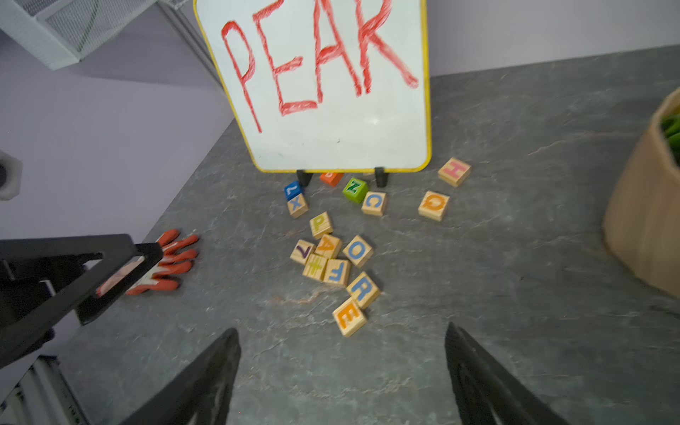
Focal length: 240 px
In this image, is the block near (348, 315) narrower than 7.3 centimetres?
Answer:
yep
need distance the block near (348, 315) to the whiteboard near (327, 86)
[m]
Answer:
about 0.284 metres
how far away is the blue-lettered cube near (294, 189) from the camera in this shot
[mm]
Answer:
about 429 millimetres
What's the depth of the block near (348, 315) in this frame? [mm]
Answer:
about 283 millimetres
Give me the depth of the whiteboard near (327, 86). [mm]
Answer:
about 335 millimetres
